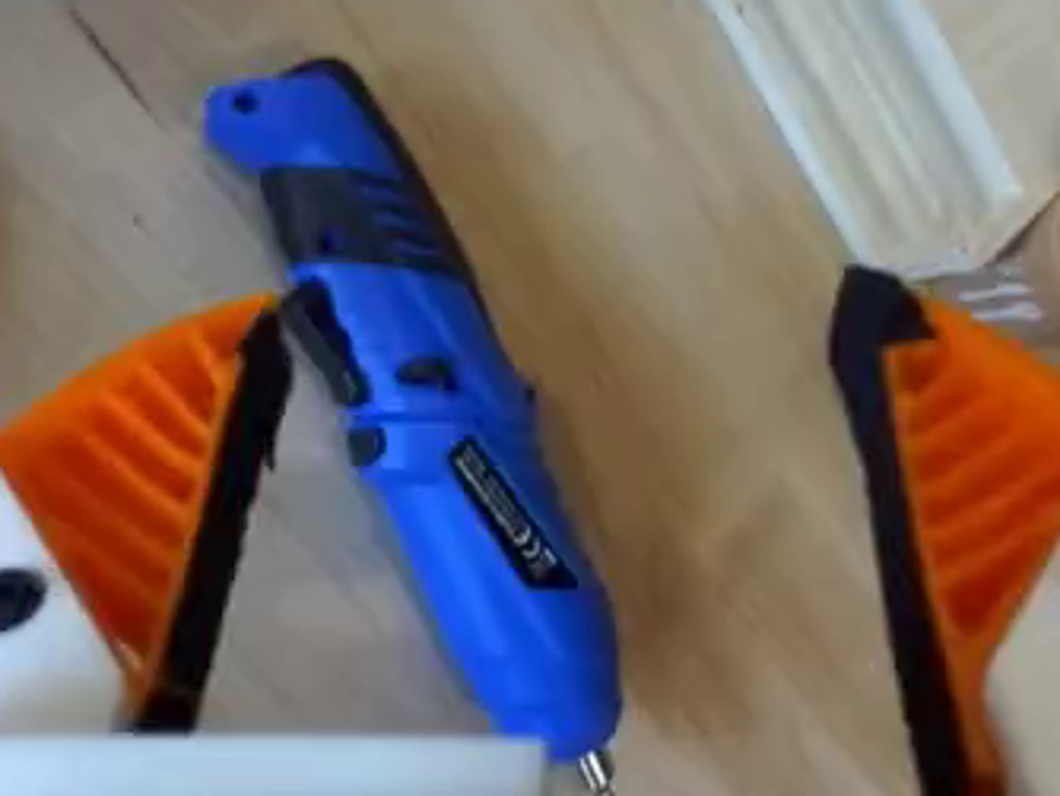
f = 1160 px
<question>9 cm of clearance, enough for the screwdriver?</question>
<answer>Yes.</answer>
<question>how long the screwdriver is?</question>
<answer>About 22.9 cm.</answer>
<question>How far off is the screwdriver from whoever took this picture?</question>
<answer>Its depth is about 30.1 cm.</answer>
